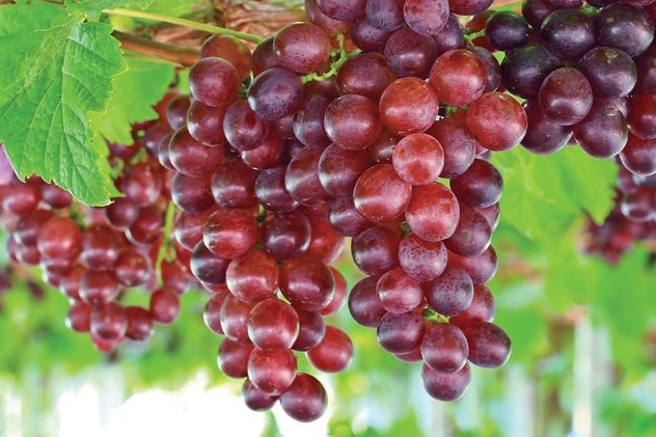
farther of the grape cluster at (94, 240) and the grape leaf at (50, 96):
the grape cluster
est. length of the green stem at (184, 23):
3 in
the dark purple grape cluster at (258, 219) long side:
6 in
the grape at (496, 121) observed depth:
15 in
